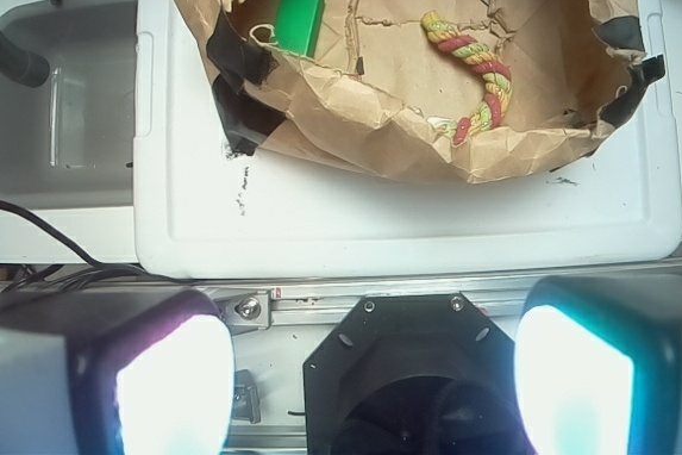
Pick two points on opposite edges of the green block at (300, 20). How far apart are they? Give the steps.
Actual size ~ 3.3 cm
Edge pixels: (276, 16), (320, 24)
Apparent size = sqrt((320 - 276)**2 + (24 - 16)**2) = 45 px
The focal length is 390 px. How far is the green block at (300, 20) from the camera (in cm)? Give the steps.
Distance = focal length * actual size / apparent size = 390 * 3.3 / 45 = 28.6 cm
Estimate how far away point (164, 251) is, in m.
0.286
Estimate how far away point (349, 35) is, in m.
0.298
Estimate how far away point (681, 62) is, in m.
0.293
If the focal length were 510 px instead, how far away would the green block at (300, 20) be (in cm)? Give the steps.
Distance = focal length * actual size / apparent size = 510 * 3.3 / 45 = 37.4 cm
